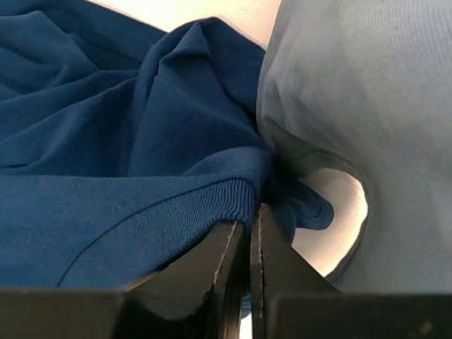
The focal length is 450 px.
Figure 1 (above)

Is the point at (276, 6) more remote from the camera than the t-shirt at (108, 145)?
yep

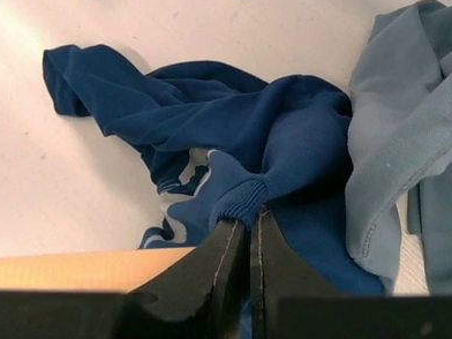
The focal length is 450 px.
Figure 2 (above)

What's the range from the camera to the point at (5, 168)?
20.0 inches

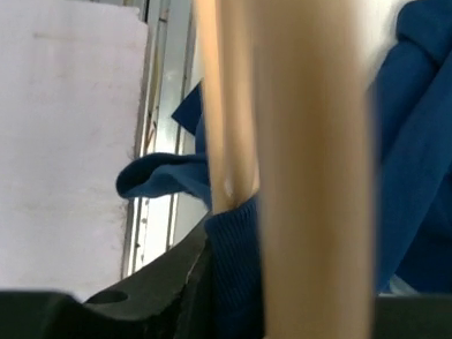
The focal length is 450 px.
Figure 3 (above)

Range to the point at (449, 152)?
15.2 inches

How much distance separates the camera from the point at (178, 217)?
16.9 inches

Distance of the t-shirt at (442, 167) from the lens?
15.2 inches

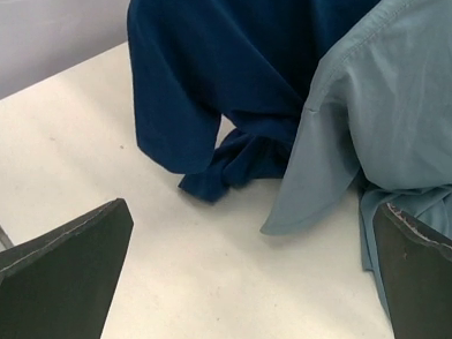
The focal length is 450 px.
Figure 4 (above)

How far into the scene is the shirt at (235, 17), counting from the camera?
17.3 inches

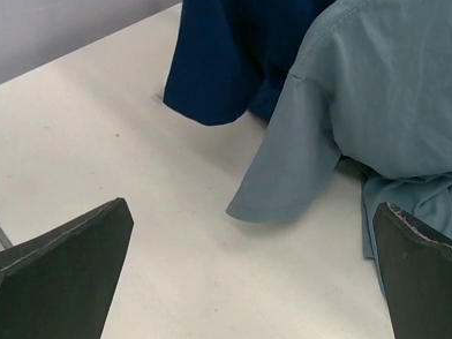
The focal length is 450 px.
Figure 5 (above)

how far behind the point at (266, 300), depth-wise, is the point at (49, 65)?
12.6 inches

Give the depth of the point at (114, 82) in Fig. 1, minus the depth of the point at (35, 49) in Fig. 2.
-9.4 inches

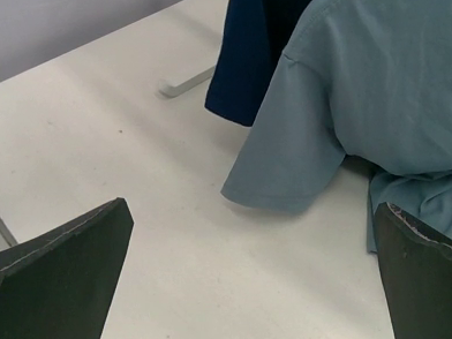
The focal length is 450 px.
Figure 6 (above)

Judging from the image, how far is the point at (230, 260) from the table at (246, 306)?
2.6 inches

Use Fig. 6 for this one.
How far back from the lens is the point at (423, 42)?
16.8 inches

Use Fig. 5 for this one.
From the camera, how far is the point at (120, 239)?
5.8 inches

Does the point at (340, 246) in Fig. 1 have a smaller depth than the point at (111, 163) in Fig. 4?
yep

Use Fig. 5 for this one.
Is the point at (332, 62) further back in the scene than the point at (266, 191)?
nope

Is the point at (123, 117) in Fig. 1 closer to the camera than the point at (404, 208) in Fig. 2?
yep

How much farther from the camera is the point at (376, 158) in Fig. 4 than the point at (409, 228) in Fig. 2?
5.0 inches

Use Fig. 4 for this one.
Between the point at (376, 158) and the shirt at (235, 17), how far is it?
9.4 inches

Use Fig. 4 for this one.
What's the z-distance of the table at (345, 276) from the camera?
22.8 inches

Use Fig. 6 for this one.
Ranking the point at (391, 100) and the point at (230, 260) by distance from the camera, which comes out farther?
the point at (230, 260)

